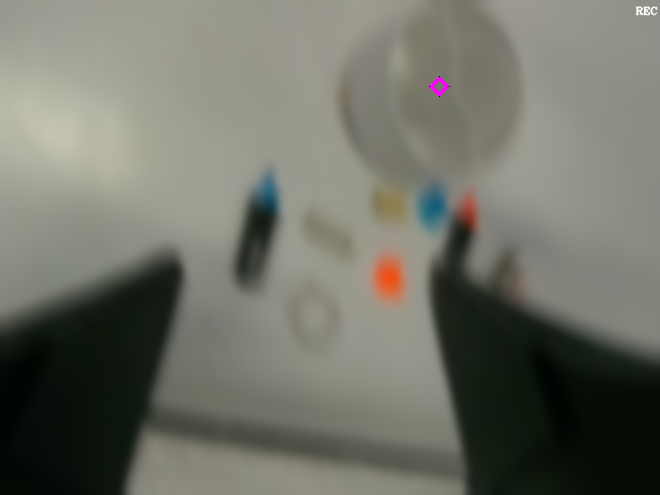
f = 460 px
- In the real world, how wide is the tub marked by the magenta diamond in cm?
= 16.4
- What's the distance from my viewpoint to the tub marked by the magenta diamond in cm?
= 36.7
